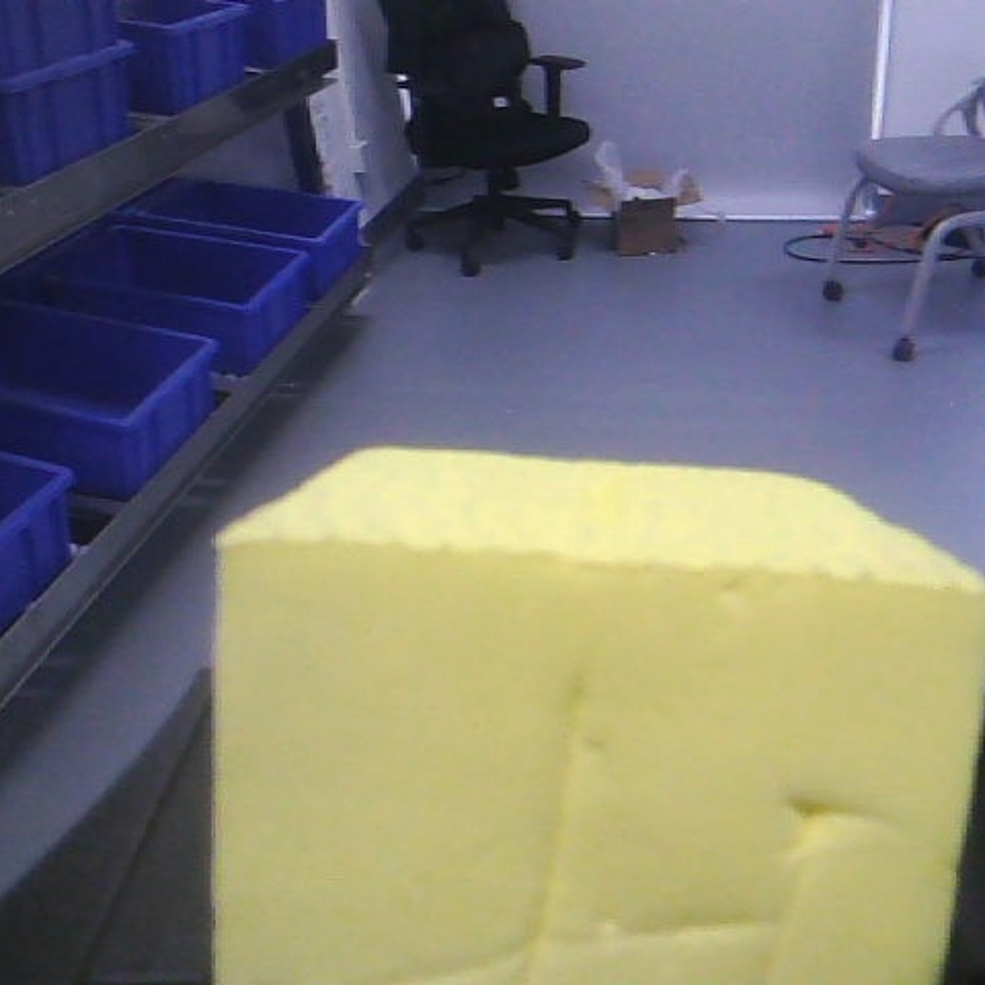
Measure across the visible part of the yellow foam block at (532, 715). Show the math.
Real span ≈ 5.9 cm
Endpoints: (214, 715), (981, 715)
Span in pixels = 981 − 214 = 767 px
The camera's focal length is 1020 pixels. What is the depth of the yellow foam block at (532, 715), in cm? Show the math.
Depth = focal length × real span ÷ span in pixels = 1020 × 5.9 ÷ 767 = 7.8 cm
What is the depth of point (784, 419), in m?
2.392
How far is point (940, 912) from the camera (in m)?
0.081
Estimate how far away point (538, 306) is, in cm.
309.5
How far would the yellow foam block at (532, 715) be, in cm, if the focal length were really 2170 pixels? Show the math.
Depth = focal length × real span ÷ span in pixels = 2170 × 5.9 ÷ 767 = 16.7 cm
